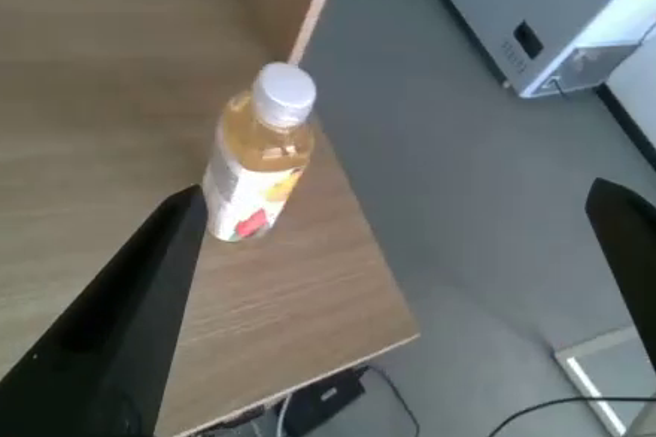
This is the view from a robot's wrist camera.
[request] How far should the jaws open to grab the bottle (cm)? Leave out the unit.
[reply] 6.8
